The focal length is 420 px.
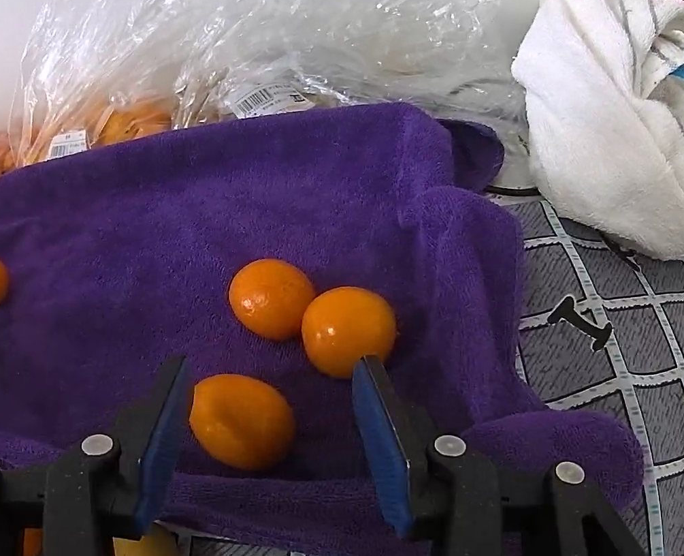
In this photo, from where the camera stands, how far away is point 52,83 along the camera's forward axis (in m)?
0.283

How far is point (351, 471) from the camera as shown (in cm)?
13.5

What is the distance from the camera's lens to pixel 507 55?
0.911ft

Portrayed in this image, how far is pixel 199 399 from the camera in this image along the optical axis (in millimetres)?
132

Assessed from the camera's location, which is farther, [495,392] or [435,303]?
[435,303]

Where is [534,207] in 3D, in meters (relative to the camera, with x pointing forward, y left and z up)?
(0.205, -0.104, 0.036)

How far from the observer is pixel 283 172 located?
0.242 metres

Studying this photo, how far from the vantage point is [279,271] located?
0.533 feet

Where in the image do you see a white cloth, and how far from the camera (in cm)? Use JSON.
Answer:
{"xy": [619, 136], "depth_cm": 15.5}

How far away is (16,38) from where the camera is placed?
0.280m

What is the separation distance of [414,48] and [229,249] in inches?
8.22

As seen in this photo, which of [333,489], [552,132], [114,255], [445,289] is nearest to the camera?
[333,489]

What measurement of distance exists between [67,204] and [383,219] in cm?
22.1

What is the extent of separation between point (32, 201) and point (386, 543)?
31.3cm

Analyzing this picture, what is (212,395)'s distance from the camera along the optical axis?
0.429 feet

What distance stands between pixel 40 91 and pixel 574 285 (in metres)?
0.433

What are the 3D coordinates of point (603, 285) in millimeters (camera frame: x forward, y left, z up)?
(170, -124, -5)

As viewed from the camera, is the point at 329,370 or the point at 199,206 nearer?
the point at 329,370
